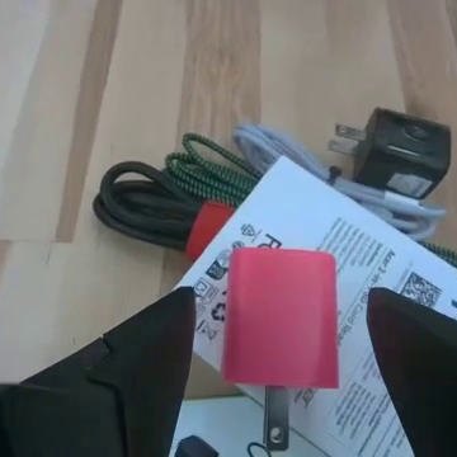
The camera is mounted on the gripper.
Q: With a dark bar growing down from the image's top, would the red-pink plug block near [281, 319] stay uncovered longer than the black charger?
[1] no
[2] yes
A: [2] yes
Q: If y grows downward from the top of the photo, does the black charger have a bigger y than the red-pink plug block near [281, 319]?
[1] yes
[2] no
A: [2] no
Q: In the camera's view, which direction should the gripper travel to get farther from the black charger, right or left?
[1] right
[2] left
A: [2] left
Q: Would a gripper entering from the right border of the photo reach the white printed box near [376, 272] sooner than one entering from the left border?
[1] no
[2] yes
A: [2] yes
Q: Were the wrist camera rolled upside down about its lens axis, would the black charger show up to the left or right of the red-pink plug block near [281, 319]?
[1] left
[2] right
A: [1] left
